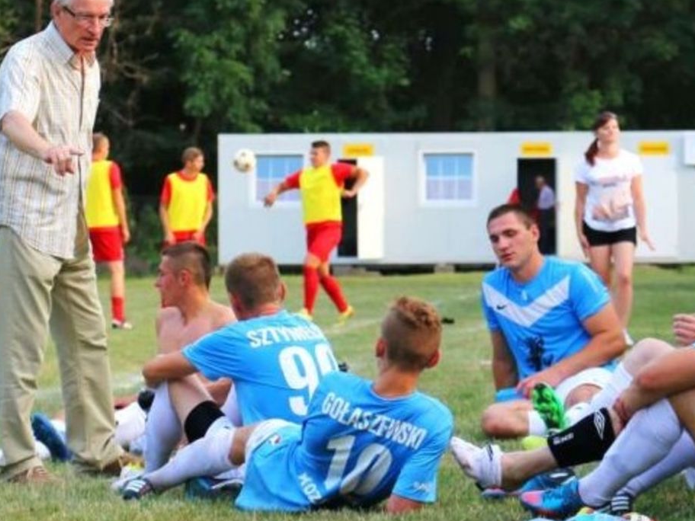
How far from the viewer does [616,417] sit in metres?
6.49

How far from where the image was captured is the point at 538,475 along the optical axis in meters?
6.98

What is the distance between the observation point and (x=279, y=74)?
44647 millimetres

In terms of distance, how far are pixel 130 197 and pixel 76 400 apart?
35.3 meters

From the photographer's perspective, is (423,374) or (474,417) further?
(423,374)

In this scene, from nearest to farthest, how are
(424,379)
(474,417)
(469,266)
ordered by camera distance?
(474,417) → (424,379) → (469,266)

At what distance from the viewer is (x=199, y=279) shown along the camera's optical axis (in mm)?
8396

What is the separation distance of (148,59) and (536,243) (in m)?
34.3

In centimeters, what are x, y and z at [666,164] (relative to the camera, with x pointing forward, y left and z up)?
(3616, -593, 179)

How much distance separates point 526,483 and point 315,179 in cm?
1353

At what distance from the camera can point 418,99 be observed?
4946cm

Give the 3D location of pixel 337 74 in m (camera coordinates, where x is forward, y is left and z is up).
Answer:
(47.17, 0.23, 4.49)

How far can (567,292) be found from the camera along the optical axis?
893cm

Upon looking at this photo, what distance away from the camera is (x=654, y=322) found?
60.9ft

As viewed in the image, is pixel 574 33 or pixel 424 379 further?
pixel 574 33

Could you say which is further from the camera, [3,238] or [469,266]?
[469,266]

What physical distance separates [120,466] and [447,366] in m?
5.35

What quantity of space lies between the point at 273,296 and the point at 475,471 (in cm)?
125

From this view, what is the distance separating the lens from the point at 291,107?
4637cm

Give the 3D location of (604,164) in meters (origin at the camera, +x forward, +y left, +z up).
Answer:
(16.66, -2.20, 0.83)

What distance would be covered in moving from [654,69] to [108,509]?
42.4 metres

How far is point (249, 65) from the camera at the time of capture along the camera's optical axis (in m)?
44.2

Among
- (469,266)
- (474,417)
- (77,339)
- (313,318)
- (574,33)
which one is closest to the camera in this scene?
(77,339)
